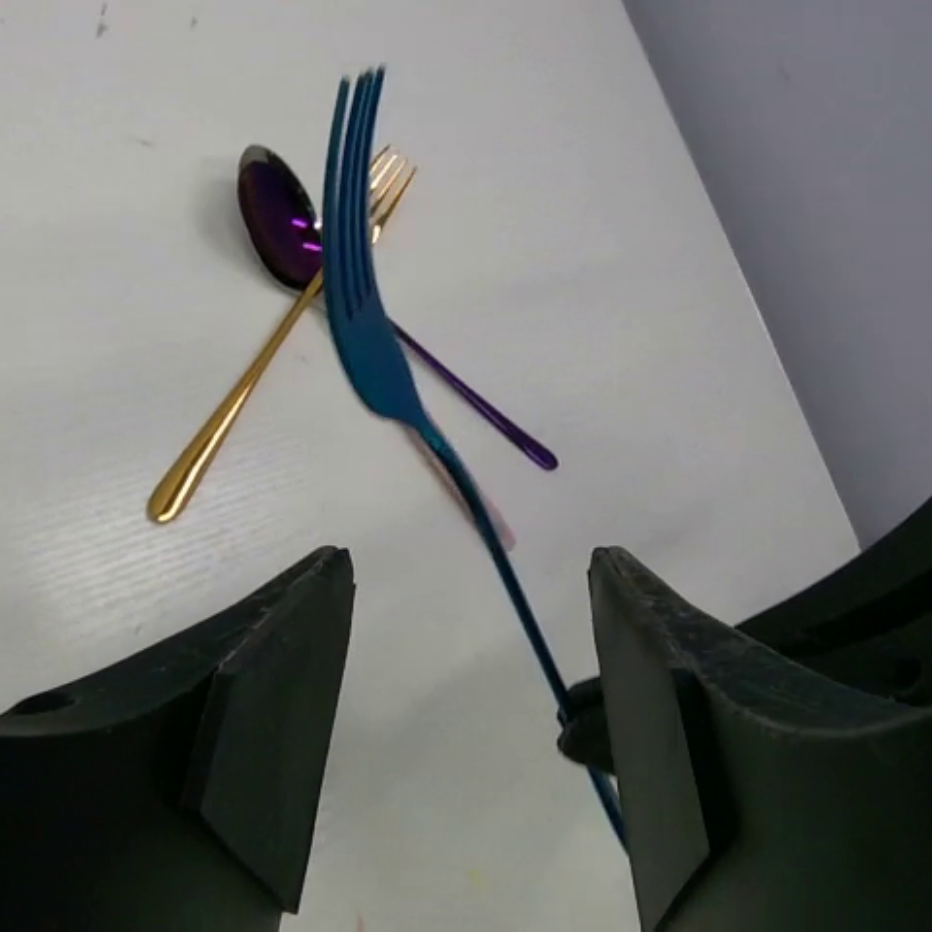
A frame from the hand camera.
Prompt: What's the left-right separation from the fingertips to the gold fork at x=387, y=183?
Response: left by 0.050 metres

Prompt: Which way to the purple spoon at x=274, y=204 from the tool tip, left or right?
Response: left

